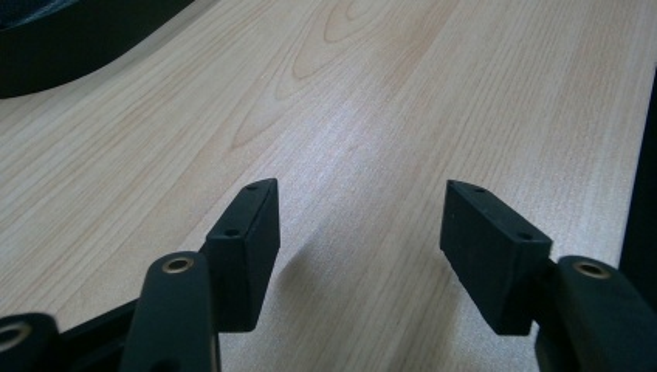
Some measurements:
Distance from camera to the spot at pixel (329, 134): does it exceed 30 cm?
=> no
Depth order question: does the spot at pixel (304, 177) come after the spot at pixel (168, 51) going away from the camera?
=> no
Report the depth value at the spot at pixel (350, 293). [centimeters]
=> 10.8 cm.
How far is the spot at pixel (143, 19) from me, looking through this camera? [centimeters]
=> 17.8 cm or so.
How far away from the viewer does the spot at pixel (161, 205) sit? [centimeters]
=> It's about 12.9 cm away.
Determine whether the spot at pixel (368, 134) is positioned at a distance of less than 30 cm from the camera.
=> yes
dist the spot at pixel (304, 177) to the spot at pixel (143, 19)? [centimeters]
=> Approximately 13.2 cm.
